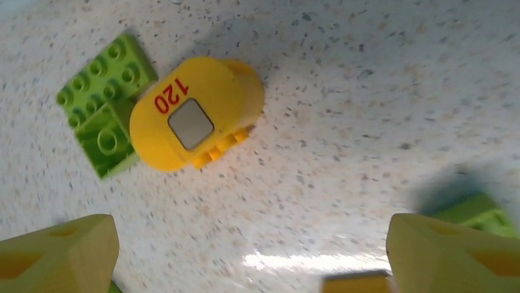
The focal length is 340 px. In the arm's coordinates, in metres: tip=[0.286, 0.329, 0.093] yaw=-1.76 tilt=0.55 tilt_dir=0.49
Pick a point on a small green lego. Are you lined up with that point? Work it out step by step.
Small green lego: at (477, 212)
Going straight down, the gripper lands at: (309, 168)
Error right in the image: about 0.067 m
Error up in the image: about -0.008 m
Image right, in the arm's axes = (cos(yaw), sin(yaw)) = (cos(-1.76), sin(-1.76)) = (-0.188, -0.982)
Image up, in the arm's axes = (-sin(yaw), cos(yaw)) = (0.982, -0.188)
Move = error right * image right + error up * image up = 0.067 * (-0.188, -0.982) + (-0.008) * (0.982, -0.188) = (-0.020, -0.064) m
Target = tip + move = (0.286, 0.329) + (-0.020, -0.064) = (0.266, 0.265) m
Length of the move = sqrt((-0.020)^2 + (-0.064)^2) = 0.067 m
Lined up (within 0.02 m)? 0.067 >= 0.02, so no
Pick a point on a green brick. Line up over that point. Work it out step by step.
Green brick: at (121, 72)
Going straight down, the gripper lands at: (309, 168)
Error right in the image: about -0.100 m
Error up in the image: about 0.049 m
Image right, in the arm's axes = (cos(yaw), sin(yaw)) = (cos(-1.76), sin(-1.76)) = (-0.188, -0.982)
Image up, in the arm's axes = (-sin(yaw), cos(yaw)) = (0.982, -0.188)
Move = error right * image right + error up * image up = -0.100 * (-0.188, -0.982) + 0.049 * (0.982, -0.188) = (0.067, 0.089) m
Target = tip + move = (0.286, 0.329) + (0.067, 0.089) = (0.353, 0.418) m
Length of the move = sqrt(0.067^2 + 0.089^2) = 0.111 m
Already lined up (within 0.02 m)? 0.111 >= 0.02, so no
